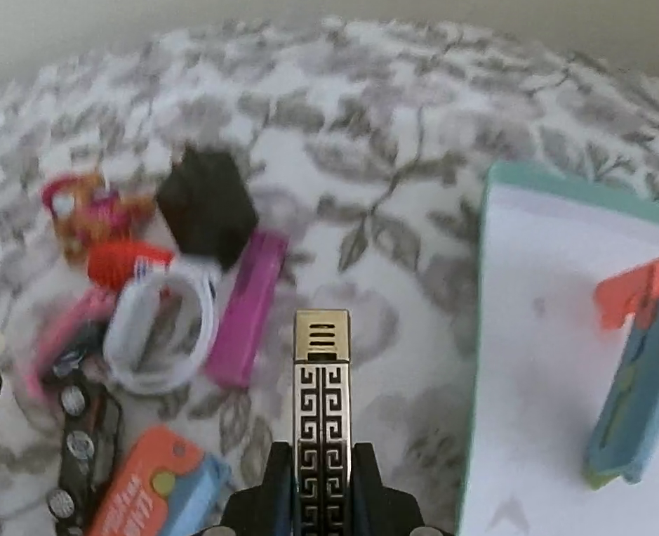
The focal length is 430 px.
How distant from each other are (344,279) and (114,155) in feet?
0.696

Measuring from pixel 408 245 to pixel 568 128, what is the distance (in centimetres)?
17.1

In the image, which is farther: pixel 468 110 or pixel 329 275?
pixel 468 110

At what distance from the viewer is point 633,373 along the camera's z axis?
12.5 centimetres

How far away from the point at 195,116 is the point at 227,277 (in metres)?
0.158

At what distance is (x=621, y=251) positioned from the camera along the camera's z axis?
0.201 meters

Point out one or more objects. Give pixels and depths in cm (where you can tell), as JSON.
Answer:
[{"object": "orange-and-blue cutter", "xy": [638, 381], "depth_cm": 12.0}, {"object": "orange-blue case", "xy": [154, 494], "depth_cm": 13.7}, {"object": "black toy car", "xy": [84, 452], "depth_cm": 14.2}, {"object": "slim black-and-gold patterned lighter", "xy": [323, 445], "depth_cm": 9.6}, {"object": "black charger", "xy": [207, 213], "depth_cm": 19.1}, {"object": "teal-rimmed white tray", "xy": [477, 353]}]

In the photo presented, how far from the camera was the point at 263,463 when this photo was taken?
16.1 cm

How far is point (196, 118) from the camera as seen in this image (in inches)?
11.93

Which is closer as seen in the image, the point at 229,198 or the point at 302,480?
the point at 302,480

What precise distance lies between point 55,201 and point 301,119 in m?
0.167

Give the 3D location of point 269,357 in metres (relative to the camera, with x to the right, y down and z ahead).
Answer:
(-0.027, 0.039, 0.188)

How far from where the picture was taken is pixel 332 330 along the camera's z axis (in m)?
0.119

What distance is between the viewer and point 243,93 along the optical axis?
1.036ft

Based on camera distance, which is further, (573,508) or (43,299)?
(43,299)

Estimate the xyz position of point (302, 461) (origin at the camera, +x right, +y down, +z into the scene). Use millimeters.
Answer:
(-6, 46, 95)

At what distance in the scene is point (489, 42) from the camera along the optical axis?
0.348m

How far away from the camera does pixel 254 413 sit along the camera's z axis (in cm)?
17.4
